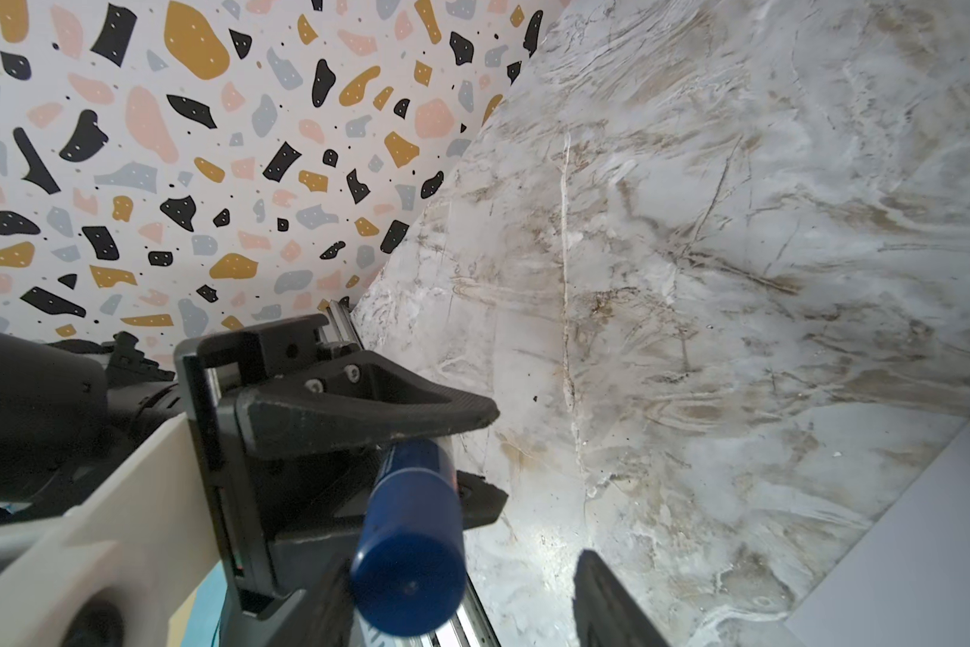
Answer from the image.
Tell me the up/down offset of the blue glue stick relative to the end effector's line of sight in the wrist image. 1.5 centimeters up
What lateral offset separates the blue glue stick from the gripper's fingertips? 1.0 centimeters to the left
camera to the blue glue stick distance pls 8.6 centimeters
